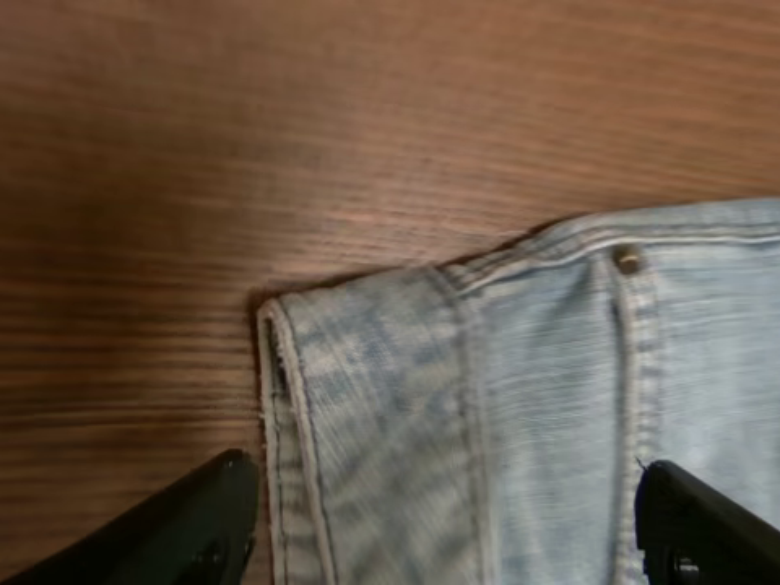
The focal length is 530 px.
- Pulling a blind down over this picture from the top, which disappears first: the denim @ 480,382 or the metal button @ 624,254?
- the metal button
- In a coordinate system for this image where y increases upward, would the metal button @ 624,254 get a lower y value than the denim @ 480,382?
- no
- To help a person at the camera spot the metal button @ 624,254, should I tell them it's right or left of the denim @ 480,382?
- right
